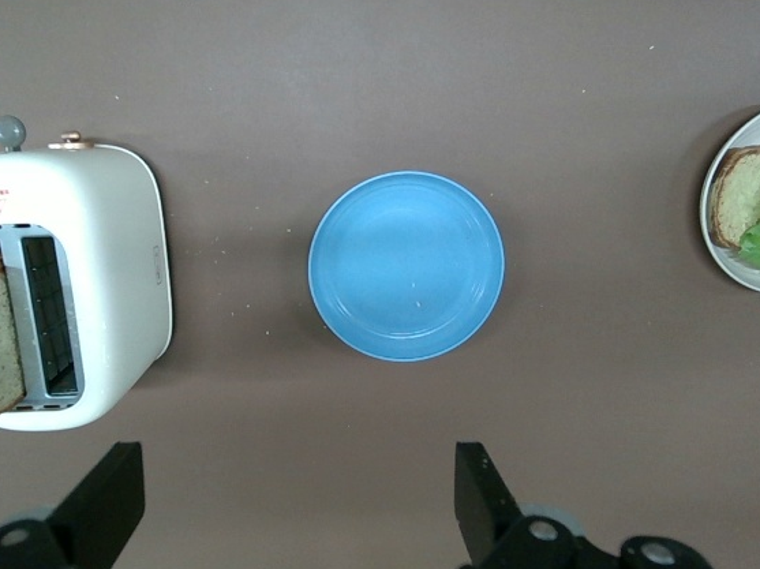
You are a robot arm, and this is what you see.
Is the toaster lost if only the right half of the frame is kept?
Yes
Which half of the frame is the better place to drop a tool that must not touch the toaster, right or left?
Right
